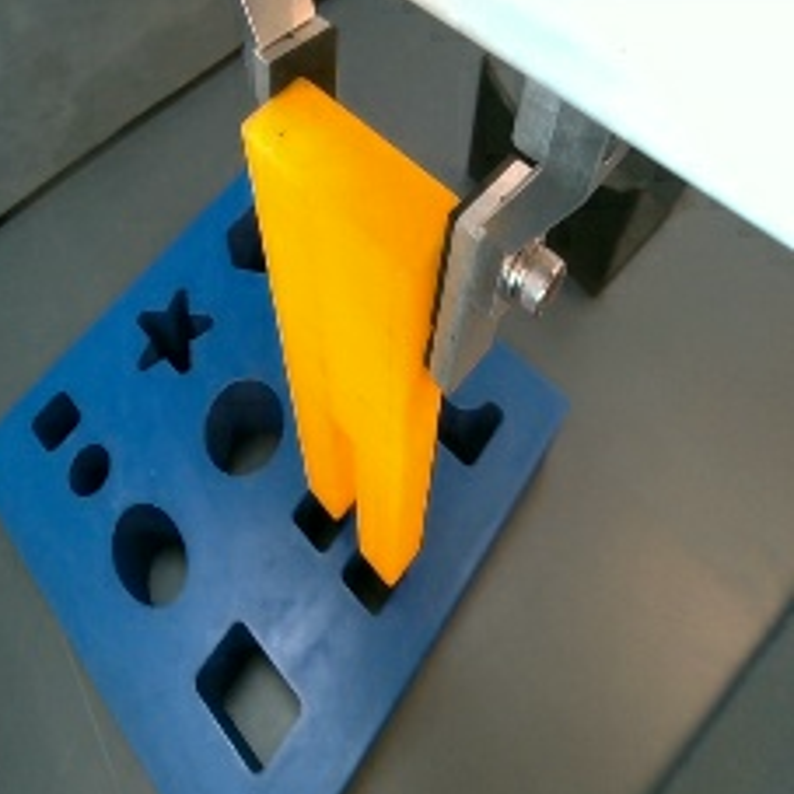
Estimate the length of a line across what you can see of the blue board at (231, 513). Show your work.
Physical size: about 23.6 cm
Edges: (35, 385), (431, 643)
Size in pixels = sqrt((431 - 35)^2 + (643 - 385)^2) = 473 px
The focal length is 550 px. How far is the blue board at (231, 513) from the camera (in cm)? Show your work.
Distance from the camera = focal length * physical size / size in pixels = 550 * 23.6 / 473 = 27.4 cm
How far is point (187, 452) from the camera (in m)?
0.28
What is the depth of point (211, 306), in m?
0.32
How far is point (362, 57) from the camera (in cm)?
47.6
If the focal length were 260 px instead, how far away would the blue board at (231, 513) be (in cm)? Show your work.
Distance from the camera = focal length * physical size / size in pixels = 260 * 23.6 / 473 = 13.0 cm
